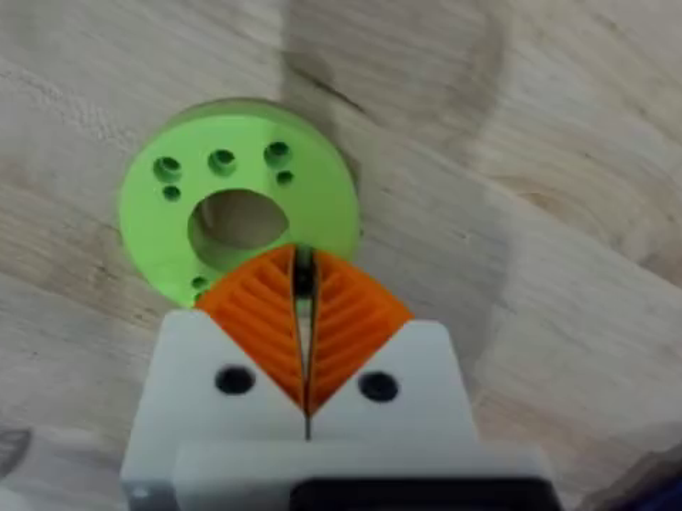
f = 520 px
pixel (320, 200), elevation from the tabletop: 2.0 cm
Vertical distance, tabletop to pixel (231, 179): 2.0 cm
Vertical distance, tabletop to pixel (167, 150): 1.9 cm
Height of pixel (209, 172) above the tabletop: 2.0 cm
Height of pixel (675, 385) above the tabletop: 0.0 cm
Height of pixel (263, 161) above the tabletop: 2.0 cm
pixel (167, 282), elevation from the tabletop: 2.4 cm
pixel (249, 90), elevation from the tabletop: 0.0 cm
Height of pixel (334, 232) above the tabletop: 2.3 cm
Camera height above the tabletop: 18.6 cm
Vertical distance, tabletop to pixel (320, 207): 2.1 cm
